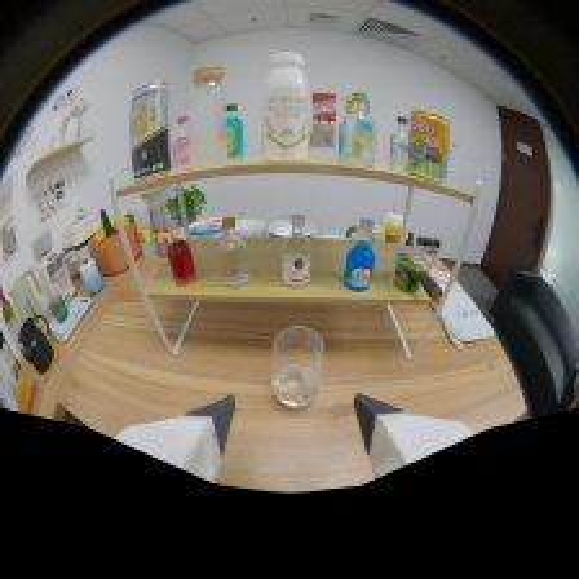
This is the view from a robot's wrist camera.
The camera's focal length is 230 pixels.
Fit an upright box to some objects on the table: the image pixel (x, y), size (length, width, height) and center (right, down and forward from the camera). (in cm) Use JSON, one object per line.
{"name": "clear drinking glass", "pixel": [298, 350], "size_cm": [6.9, 6.3, 13.5], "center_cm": [1.0, 12.3, 30.3]}

